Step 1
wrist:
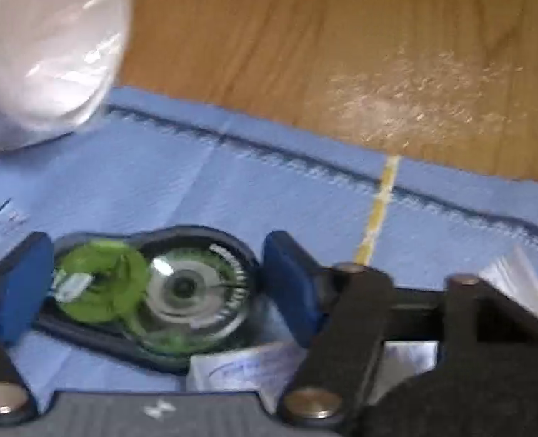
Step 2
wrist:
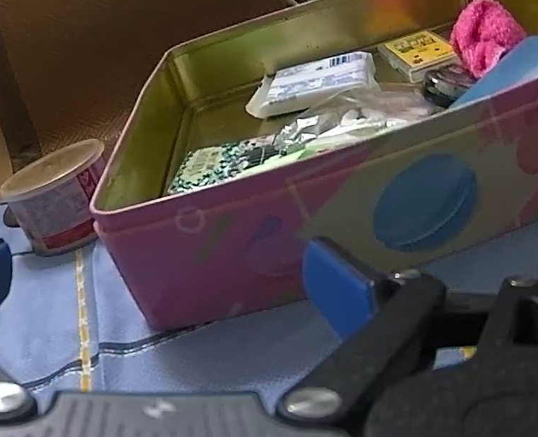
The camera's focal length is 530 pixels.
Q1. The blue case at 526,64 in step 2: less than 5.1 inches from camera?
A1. no

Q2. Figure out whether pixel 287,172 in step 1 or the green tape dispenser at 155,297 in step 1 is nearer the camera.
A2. the green tape dispenser at 155,297 in step 1

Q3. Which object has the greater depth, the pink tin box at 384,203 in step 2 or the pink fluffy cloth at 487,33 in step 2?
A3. the pink fluffy cloth

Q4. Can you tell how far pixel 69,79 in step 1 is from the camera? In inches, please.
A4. 7.9 inches

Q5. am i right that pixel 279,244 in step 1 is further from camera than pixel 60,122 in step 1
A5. no

